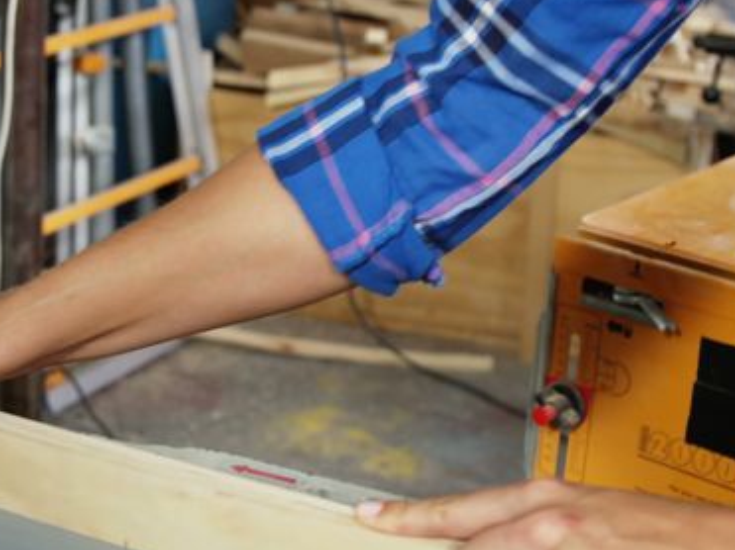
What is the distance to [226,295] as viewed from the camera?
108 cm

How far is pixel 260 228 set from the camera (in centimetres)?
106

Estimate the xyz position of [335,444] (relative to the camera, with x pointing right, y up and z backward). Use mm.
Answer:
(-61, -318, -3066)

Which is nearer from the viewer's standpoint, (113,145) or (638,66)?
(638,66)

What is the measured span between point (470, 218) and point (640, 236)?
0.57 metres

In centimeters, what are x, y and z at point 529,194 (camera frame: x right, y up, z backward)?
(33, 17, -341)

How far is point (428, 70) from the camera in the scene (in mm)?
1055

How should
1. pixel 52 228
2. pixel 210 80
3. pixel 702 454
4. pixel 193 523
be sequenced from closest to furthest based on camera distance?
pixel 193 523
pixel 702 454
pixel 52 228
pixel 210 80

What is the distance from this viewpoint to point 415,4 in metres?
3.74

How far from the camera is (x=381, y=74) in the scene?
42.6 inches

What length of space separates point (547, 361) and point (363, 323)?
6.26ft

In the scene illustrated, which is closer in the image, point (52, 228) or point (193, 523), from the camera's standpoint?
point (193, 523)

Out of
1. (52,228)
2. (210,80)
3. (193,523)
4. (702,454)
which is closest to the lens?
(193,523)

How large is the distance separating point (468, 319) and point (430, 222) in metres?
2.51

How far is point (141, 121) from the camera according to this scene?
3408 mm

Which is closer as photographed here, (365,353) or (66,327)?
(66,327)

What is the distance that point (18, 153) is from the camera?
2.63 meters

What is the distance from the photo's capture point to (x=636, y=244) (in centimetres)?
160

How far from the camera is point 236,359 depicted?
3.43 meters

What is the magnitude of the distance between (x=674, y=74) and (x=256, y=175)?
2.56m

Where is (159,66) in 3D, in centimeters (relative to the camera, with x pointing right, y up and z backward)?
(-44, 44, -342)

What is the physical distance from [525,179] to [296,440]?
6.70 feet

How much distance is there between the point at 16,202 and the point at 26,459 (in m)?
1.66
